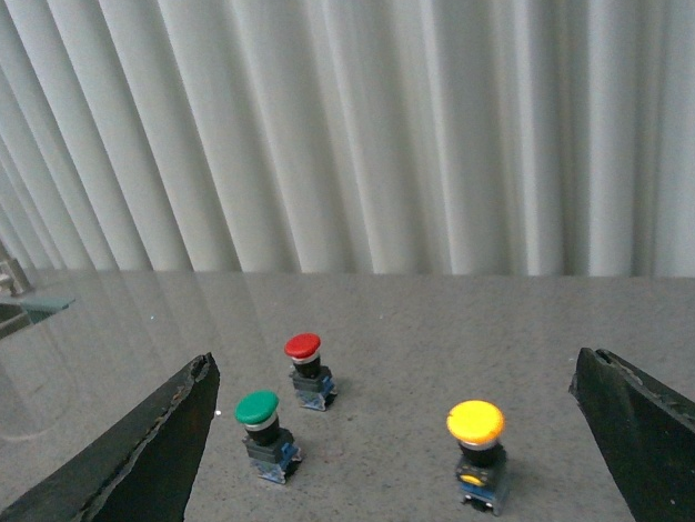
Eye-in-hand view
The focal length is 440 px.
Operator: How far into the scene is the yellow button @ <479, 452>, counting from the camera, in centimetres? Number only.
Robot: 30.5
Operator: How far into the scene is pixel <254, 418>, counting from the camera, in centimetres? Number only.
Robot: 36.3
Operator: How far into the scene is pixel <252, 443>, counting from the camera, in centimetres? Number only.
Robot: 38.3
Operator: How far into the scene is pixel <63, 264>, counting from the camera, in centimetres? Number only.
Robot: 125.8
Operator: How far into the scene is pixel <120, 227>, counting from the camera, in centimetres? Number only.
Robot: 104.0
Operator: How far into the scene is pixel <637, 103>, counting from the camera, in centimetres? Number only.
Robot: 53.5
